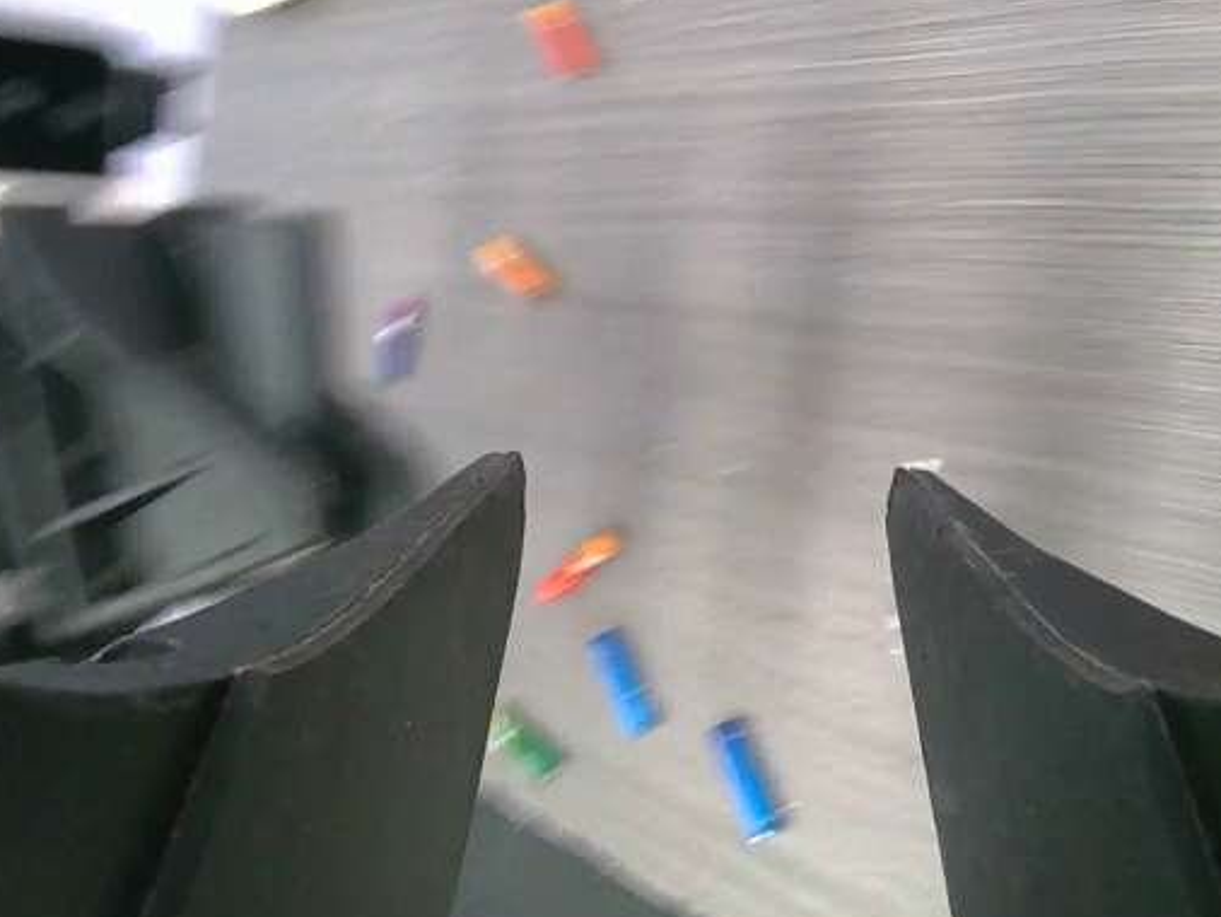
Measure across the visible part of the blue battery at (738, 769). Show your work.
Actual size: about 4.1 cm
Endpoints: (721, 725), (766, 837)
Size in the image = sqrt((766 - 721)^2 + (837 - 725)^2) = 121 px
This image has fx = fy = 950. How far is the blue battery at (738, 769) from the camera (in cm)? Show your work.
Depth = focal length * actual size / size in the image = 950 * 4.1 / 121 = 32.2 cm
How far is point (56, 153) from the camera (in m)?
0.246
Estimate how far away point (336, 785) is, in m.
0.073
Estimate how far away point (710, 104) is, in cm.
38.6
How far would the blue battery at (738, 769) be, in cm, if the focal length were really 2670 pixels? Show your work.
Depth = focal length * actual size / size in the image = 2670 * 4.1 / 121 = 90.5 cm
